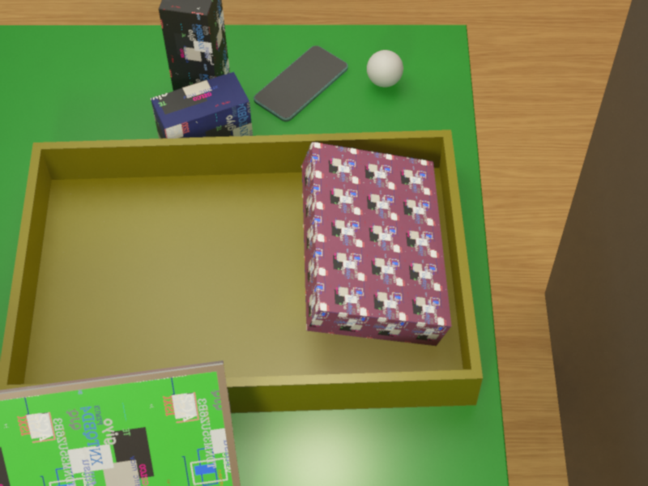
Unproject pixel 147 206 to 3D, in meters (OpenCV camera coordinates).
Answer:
(-0.256, -0.054, 1.603)

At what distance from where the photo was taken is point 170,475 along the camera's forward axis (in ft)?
4.24

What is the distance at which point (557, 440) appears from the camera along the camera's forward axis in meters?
2.31

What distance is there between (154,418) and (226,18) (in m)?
1.95

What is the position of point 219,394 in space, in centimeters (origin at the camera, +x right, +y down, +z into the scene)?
(-11.9, 17.4, 125.9)

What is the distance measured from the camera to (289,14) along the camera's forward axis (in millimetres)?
3037

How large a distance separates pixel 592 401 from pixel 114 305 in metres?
0.97

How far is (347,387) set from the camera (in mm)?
1369

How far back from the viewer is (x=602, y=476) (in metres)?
1.97

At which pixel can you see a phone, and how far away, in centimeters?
(300,83), 172.9 centimeters

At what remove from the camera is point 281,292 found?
1517 mm

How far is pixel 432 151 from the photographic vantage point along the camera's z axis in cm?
160.6

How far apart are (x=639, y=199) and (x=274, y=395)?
2.322 ft

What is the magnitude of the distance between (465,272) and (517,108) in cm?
147.3

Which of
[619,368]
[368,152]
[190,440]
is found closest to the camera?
[190,440]

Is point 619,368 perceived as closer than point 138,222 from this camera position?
No

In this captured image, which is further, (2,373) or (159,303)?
(159,303)

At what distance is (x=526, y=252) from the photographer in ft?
8.48
